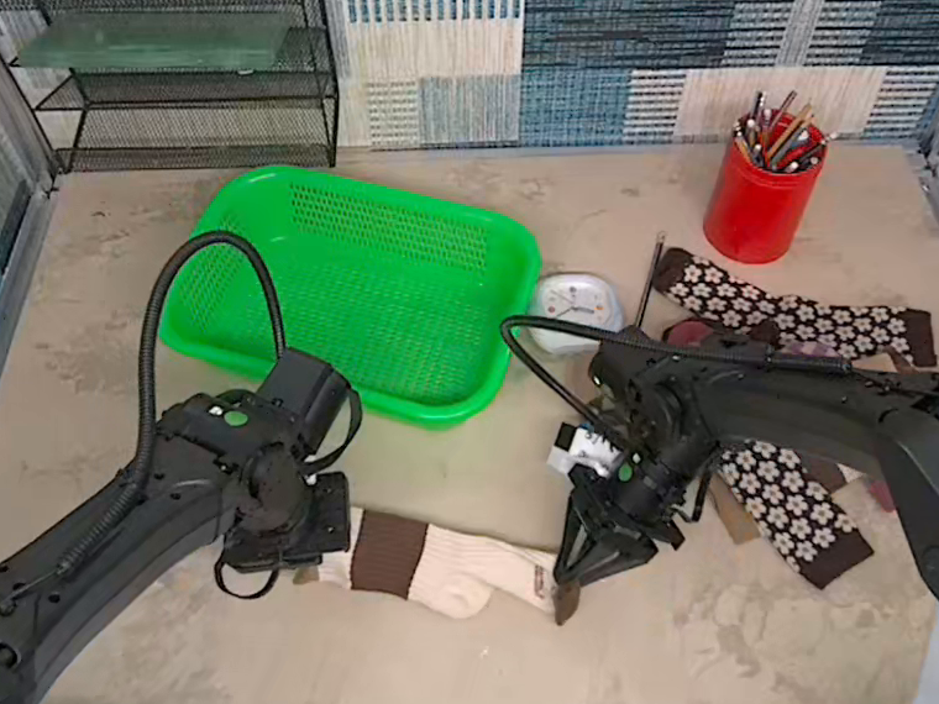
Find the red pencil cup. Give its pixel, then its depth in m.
(764, 192), 1.043 m
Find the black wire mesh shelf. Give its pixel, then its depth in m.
(152, 43), 0.964 m
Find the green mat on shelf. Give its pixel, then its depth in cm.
(214, 47), 94.4 cm
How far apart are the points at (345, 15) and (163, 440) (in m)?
0.65
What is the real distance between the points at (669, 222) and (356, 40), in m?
0.45
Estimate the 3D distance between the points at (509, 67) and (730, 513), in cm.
58.5
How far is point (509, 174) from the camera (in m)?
1.21
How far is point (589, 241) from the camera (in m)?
1.13
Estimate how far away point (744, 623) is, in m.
0.86
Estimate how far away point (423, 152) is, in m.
1.27
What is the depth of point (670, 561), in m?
0.89
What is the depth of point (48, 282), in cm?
111.1
